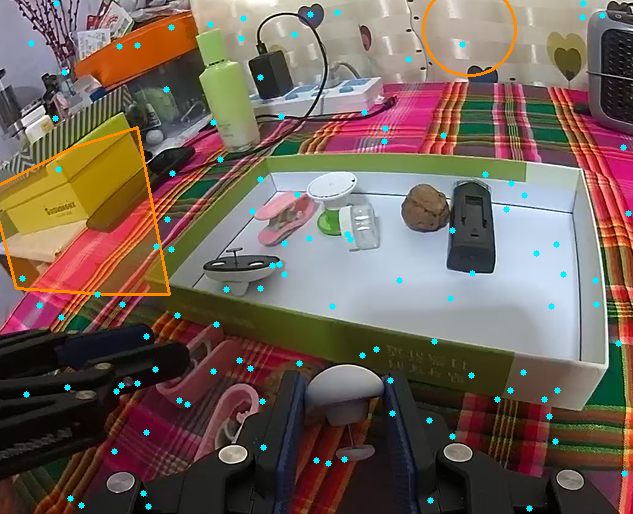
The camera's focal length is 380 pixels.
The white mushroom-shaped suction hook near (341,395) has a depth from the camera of 10.7 cm.
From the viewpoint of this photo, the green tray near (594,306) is 12.7 cm away.
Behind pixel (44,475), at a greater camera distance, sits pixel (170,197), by 22.9 cm.
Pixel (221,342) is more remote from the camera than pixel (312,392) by 8.6 cm.
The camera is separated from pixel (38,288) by 34.2 cm.
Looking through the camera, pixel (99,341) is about 17.2 cm away.
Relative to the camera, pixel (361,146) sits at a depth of 34.7 cm.
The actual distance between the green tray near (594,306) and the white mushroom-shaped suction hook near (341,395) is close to 11.6 cm.
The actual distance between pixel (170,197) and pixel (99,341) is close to 24.5 cm.
